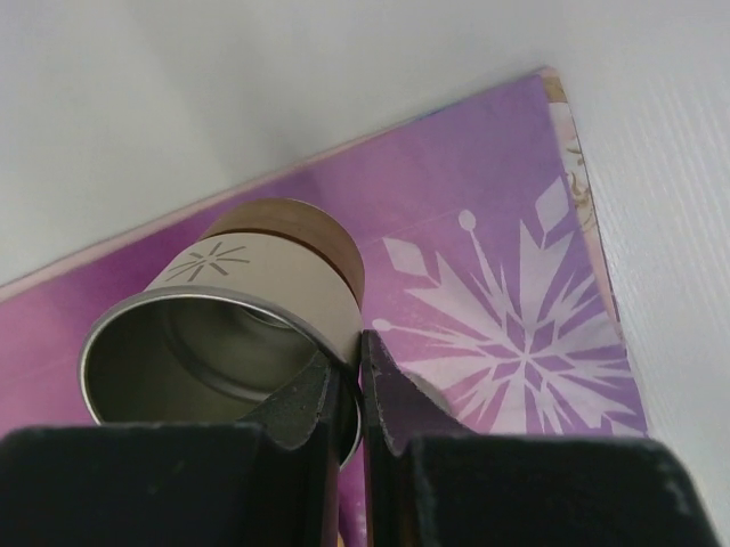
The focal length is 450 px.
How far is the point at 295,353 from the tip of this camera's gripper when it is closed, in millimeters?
36

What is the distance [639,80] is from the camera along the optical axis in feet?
0.671

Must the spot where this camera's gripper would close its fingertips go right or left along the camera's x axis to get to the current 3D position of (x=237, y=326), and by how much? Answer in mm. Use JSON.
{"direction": "left", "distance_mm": 45}

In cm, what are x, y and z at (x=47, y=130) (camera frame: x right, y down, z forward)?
(-16.8, -7.8, 23.3)

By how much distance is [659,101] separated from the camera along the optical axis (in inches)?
8.13

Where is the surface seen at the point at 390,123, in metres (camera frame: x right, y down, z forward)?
(0.013, -0.075, 0.219)

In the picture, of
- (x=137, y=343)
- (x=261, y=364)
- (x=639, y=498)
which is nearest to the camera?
(x=639, y=498)

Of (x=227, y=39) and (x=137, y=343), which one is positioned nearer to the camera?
(x=137, y=343)

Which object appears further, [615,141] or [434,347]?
[434,347]

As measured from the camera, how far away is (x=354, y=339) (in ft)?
0.424

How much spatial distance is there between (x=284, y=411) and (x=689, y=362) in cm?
25.3

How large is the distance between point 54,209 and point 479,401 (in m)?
0.264

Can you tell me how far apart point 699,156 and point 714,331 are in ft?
0.310

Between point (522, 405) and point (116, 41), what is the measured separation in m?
0.289

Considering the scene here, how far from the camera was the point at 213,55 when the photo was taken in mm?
215

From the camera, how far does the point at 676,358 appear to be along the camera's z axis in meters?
0.243

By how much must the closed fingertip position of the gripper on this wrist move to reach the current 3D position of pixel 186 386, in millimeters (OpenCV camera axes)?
(-58, 18, 5)

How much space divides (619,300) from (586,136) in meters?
0.088

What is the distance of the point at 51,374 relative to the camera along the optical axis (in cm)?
27.8

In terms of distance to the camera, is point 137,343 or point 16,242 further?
point 16,242

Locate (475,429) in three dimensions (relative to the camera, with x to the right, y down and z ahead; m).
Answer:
(0.065, 0.090, 0.264)

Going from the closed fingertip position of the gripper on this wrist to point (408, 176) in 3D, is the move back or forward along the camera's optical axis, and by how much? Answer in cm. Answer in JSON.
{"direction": "forward", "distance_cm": 7.5}

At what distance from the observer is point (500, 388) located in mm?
256

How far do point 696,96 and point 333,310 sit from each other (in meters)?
0.203

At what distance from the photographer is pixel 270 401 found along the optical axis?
8.8 centimetres

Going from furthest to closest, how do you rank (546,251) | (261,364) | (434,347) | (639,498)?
(434,347), (546,251), (261,364), (639,498)

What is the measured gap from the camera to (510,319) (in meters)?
0.243
